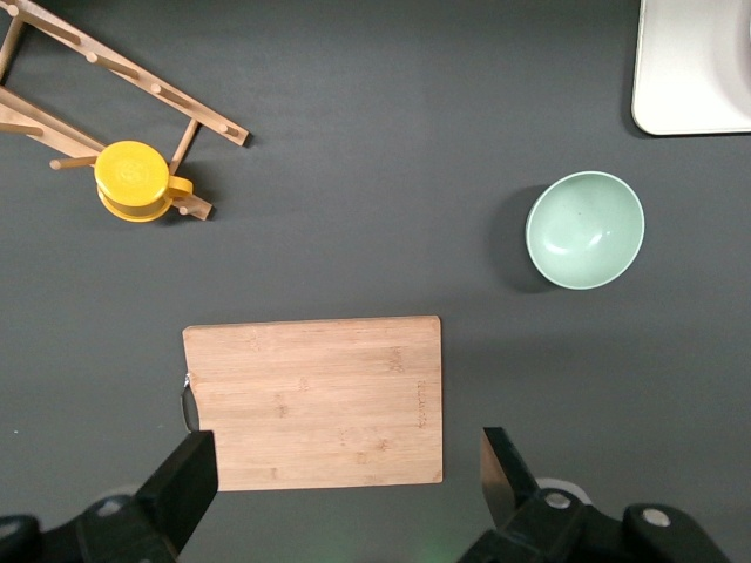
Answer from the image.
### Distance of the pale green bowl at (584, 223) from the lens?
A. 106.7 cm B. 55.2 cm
B

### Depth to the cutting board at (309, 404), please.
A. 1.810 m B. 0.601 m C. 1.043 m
B

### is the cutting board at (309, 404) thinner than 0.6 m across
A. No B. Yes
B

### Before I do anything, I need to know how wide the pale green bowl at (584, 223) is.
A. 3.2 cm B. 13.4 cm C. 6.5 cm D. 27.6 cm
B

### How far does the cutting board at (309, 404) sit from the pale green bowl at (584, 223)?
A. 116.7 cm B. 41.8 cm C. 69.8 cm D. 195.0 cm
B

